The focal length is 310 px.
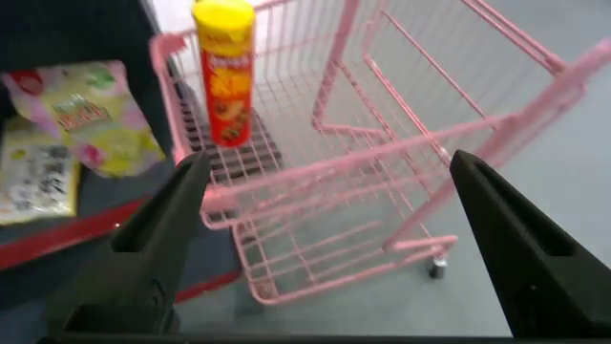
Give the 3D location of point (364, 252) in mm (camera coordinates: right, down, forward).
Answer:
(186, 243, 980)

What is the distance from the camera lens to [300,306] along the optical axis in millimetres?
923

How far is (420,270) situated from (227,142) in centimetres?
76.7

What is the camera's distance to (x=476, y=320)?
908 mm

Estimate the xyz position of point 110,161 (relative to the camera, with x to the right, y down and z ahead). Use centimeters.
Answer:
(-34.3, -2.2, 55.7)

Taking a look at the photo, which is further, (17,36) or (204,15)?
(17,36)

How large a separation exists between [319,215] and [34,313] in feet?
2.67

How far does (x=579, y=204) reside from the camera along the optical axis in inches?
44.01

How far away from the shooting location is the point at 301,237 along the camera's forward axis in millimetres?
1002

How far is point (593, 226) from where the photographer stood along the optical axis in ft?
3.54

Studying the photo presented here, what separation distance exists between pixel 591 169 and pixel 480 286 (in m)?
0.69

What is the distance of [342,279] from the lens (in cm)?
94.7

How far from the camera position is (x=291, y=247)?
0.98 m

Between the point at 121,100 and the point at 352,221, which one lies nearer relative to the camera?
the point at 121,100

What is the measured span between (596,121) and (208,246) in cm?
157.7

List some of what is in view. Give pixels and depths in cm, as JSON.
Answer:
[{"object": "cart", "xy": [336, 57], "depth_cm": 67.9}]

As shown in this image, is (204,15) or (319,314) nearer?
(204,15)

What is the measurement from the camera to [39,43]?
580 millimetres
